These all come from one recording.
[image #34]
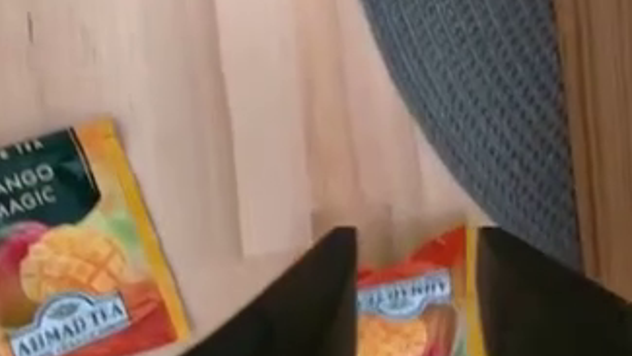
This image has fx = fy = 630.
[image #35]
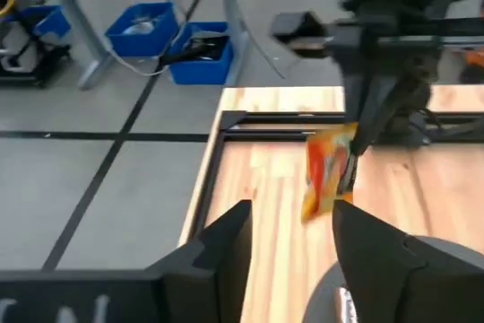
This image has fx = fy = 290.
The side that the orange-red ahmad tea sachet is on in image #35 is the right.
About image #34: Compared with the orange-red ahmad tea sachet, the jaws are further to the right in the image.
